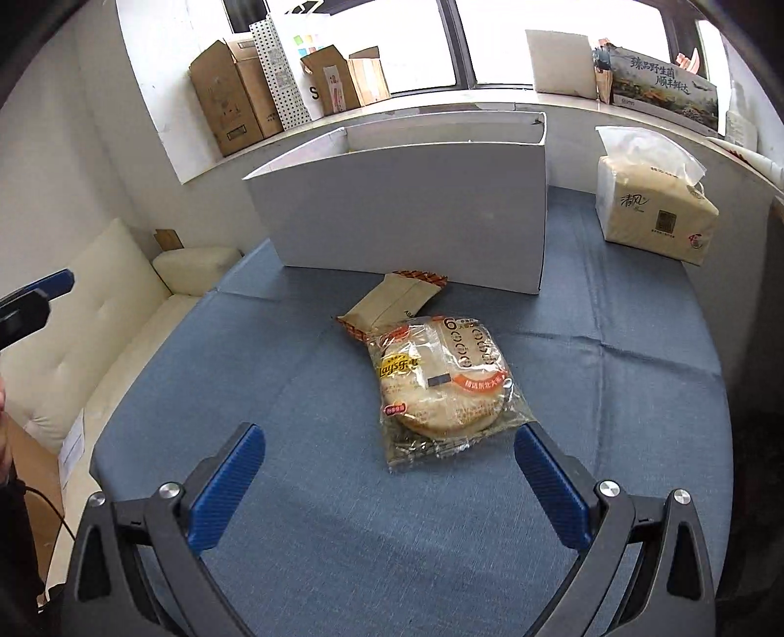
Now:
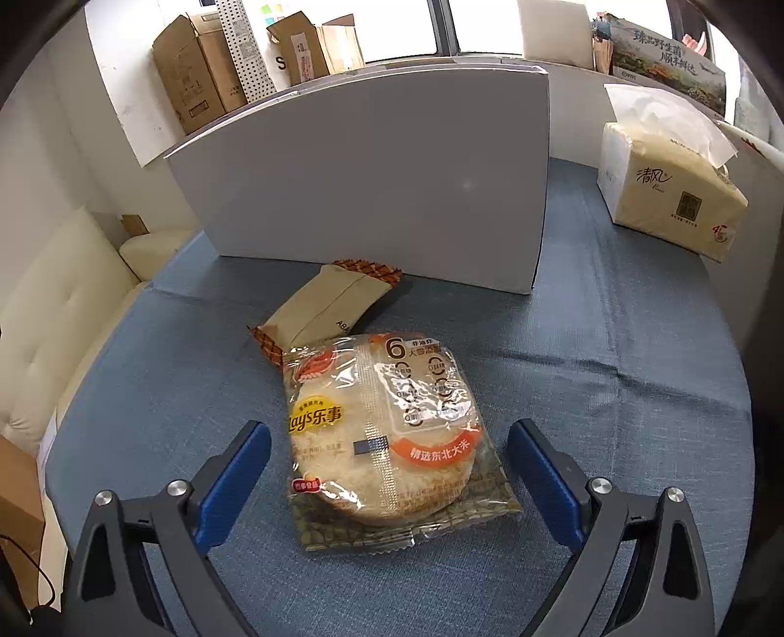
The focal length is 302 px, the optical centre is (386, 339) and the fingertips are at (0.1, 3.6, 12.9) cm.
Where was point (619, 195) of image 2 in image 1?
[608, 217]
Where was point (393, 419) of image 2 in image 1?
[453, 364]
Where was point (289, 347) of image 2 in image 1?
[370, 327]
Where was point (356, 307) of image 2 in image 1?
[417, 302]
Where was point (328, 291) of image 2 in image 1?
[394, 291]
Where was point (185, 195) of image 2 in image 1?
[258, 213]
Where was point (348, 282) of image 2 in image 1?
[409, 285]
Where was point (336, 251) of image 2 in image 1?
[386, 263]
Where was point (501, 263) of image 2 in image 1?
[515, 272]
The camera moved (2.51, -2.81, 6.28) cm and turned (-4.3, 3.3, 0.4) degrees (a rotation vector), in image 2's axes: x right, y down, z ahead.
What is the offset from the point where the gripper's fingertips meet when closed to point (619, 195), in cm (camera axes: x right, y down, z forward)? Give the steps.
Same point in image 1: (608, 217)
Lens distortion: large, but it mostly cancels out here
Without the rotation = (608, 217) rotated by (4.3, -3.3, -0.4) degrees = (588, 194)
Parallax in x = 588 - 619 = -31 px
Pixels from centre = 588 - 386 = 202 px
Depth = (focal length * move right - pixels from centre * move ahead) / parallax = (302 * 2.51 - 202 * 6.28) / (-31) = (758.02 - 1268.56) / (-31) = -510.54 / (-31) = 16.5 cm
Right of the camera ~ 18.5 cm
Down from the camera ~ -11.4 cm
From the fingertips = (right, down, depth) - fingertips = (18.5, -11.4, 16.5) - (0.1, 3.6, 12.9) = (18.4, -15.0, 3.6) cm
Would closing now pinch that exact spot? no
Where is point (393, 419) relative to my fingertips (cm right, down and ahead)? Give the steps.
Same point in image 1: (453, 364)
Lens distortion: small
Without the rotation = (453, 364) rotated by (4.3, -3.3, -0.4) degrees = (435, 341)
Parallax in y = 341 - 419 = -78 px
Pixels from centre = 341 - 339 = 2 px
Depth = (focal length * move down - pixels from centre * move ahead) / parallax = (302 * (-2.81) - 2 * 6.28) / (-78) = (-848.62 - 12.56) / (-78) = -861.18 / (-78) = 11.0 cm
Right of the camera = (x - centre x) * depth / focal length = (393 - 386) * 11.0 / 302 = 0.3 cm
Down from the camera = (y - centre y) * depth / focal length = (419 - 339) * 11.0 / 302 = 2.9 cm
From the fingertips = (right, down, depth) - fingertips = (0.3, 2.9, 11.0) - (0.1, 3.6, 12.9) = (0.2, -0.7, -1.9) cm
Would closing now pinch that exact spot? maybe
